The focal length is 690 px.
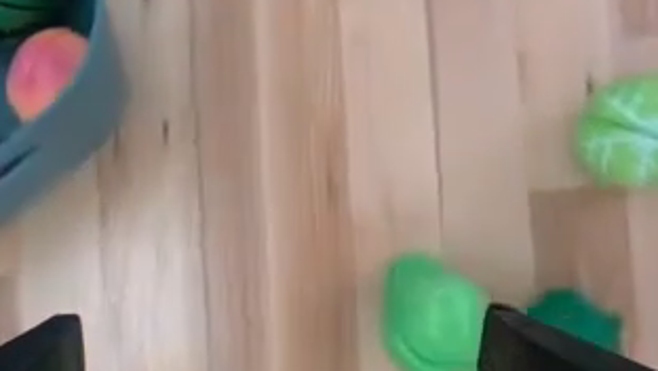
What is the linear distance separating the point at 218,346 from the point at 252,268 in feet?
0.143

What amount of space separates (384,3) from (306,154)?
3.53 inches

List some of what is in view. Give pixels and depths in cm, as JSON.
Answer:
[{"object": "round light-green toy cabbage", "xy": [633, 133], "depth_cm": 32.7}]

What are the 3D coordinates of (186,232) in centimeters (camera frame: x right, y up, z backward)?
(-7.4, -2.5, -34.8)

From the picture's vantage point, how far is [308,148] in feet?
1.176

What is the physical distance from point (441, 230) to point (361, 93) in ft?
0.266

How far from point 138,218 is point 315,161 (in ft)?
0.318

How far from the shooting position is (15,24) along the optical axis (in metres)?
0.317

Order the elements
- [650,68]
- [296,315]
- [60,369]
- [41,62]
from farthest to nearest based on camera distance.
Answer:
1. [650,68]
2. [296,315]
3. [41,62]
4. [60,369]

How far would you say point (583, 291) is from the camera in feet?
1.172

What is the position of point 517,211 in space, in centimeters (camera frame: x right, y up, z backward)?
(9.2, -1.4, -36.1)

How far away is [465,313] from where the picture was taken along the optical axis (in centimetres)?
31.0

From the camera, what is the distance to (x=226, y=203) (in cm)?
35.2

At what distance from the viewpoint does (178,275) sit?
34.5 cm

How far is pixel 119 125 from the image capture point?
0.353 meters

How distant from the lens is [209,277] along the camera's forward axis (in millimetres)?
346

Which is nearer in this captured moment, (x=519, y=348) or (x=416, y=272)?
(x=519, y=348)

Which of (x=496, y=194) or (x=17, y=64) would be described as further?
(x=496, y=194)
